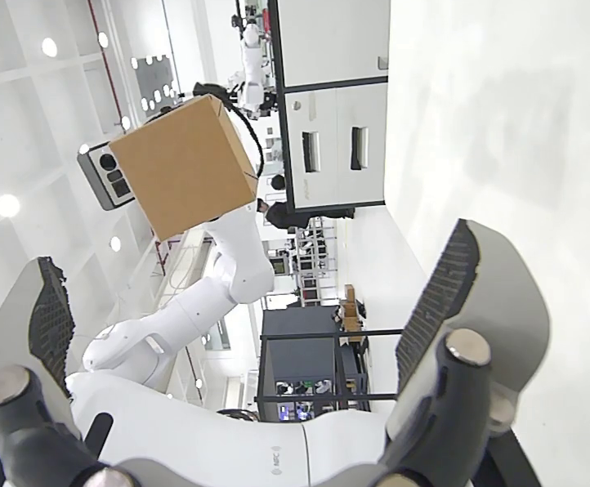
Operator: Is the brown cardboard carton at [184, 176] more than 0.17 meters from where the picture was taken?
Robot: Yes
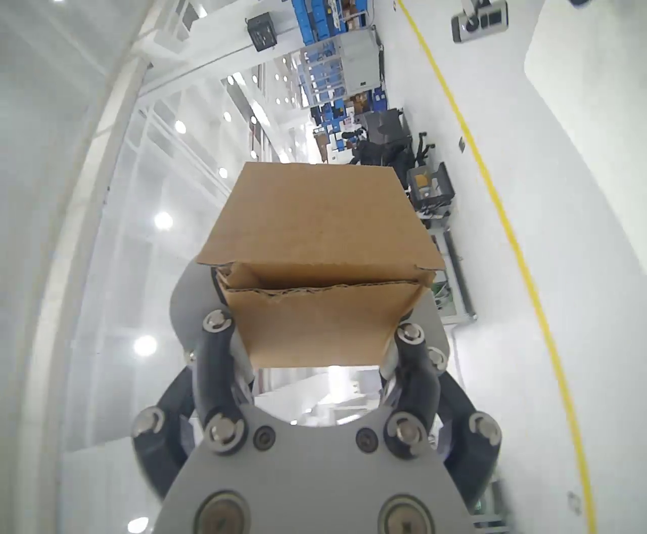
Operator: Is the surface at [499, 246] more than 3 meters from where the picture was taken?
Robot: No
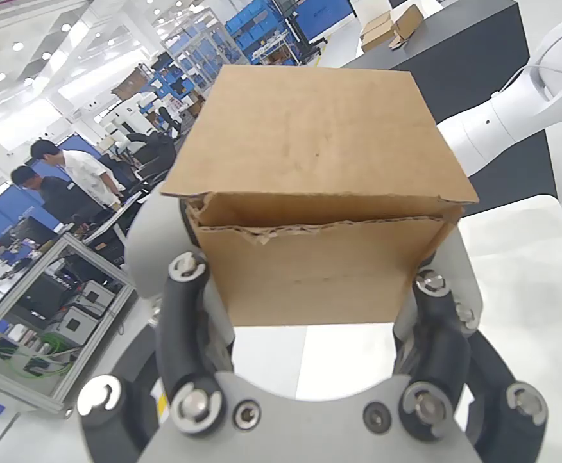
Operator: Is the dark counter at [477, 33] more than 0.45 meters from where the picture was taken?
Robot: Yes
